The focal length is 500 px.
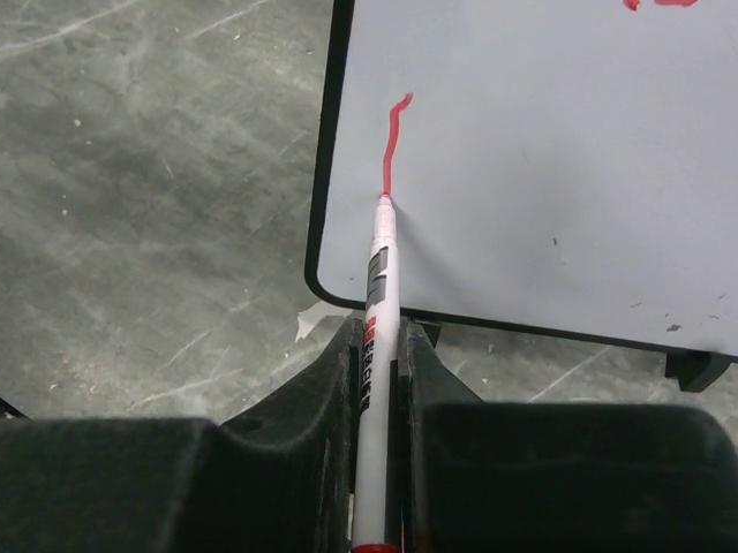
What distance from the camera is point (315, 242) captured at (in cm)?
21.6

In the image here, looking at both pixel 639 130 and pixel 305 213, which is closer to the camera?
pixel 639 130

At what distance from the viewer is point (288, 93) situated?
0.873ft

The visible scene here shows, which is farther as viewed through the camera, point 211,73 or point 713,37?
point 211,73

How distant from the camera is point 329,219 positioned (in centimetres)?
20.6

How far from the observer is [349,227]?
0.21 meters

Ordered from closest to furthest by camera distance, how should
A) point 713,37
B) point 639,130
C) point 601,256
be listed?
point 713,37, point 639,130, point 601,256

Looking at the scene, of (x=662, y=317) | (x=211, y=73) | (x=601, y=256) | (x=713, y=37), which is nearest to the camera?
(x=713, y=37)

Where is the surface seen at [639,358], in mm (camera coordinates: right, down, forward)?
(156, 48, 277)

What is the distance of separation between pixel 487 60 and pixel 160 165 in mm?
174

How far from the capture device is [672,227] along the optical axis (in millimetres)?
191

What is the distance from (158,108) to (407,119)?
15.0cm

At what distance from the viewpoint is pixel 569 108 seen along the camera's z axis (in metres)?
0.16

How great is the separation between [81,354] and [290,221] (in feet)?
0.38

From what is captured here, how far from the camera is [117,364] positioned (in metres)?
0.24

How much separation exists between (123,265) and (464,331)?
17.3 cm

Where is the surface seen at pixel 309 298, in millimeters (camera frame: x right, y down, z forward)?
(-30, 11, 259)

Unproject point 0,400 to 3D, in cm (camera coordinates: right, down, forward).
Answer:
(-16.6, 5.6, 23.8)

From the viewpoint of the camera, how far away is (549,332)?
0.807 feet

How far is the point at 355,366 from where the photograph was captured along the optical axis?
0.12 metres

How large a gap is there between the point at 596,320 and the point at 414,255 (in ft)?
0.32

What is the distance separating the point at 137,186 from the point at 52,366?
0.306 feet

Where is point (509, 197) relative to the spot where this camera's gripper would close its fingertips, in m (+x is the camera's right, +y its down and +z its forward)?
(0.049, -0.049, 0.041)

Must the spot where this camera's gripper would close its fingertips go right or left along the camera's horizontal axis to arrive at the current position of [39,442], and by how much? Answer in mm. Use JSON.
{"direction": "left", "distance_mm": 28}

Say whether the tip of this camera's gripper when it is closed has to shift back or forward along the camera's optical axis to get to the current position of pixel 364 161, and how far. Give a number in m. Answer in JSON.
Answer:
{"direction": "forward", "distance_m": 0.036}

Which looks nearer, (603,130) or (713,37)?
(713,37)

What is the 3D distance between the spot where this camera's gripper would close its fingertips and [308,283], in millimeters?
92
